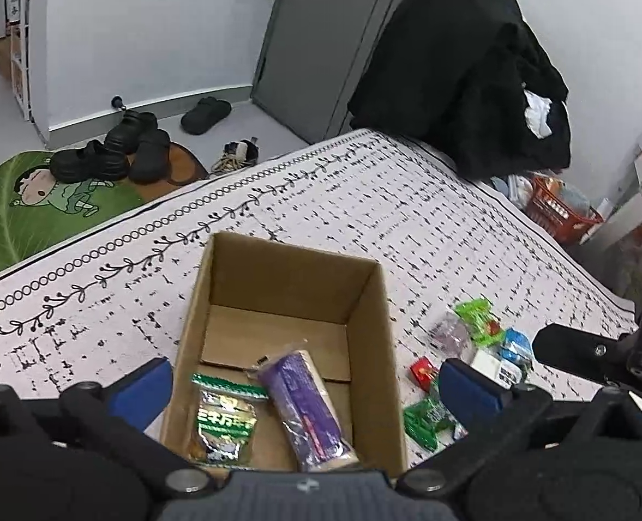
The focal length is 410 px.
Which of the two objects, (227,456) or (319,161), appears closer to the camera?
(227,456)

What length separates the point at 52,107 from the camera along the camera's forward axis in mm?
1037

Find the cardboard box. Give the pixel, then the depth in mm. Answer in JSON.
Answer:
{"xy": [369, 316], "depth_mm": 354}

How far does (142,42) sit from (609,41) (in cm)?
142.2

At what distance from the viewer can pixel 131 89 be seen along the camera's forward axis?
4.048 feet

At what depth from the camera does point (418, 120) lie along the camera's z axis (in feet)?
2.279

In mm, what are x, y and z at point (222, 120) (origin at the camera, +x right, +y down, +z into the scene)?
(-395, -568, 1536)

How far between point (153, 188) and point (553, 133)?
1.089 metres

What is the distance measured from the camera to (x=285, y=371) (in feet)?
1.054

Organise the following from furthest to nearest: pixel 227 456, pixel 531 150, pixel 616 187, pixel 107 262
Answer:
pixel 616 187
pixel 531 150
pixel 107 262
pixel 227 456

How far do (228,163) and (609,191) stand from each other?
111.0 cm

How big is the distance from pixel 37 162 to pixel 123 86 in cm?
40.0

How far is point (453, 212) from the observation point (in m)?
0.627

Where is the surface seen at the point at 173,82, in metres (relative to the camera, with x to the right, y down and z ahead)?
(-0.550, -0.672, 1.349)

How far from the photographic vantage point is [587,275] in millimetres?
634

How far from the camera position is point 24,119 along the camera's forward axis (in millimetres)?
1174

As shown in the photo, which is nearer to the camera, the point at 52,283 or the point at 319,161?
the point at 52,283

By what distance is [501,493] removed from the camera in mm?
53
